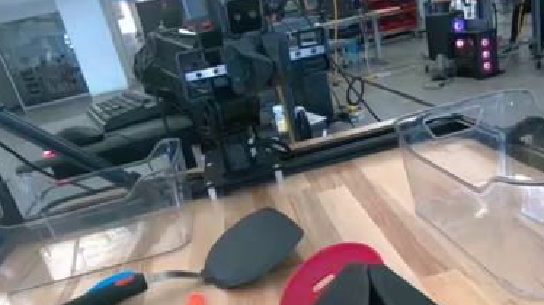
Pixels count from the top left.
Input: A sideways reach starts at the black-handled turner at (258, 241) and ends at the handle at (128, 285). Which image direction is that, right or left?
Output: Left.
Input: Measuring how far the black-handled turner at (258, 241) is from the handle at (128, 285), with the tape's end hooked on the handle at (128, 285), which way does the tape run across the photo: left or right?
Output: Right.
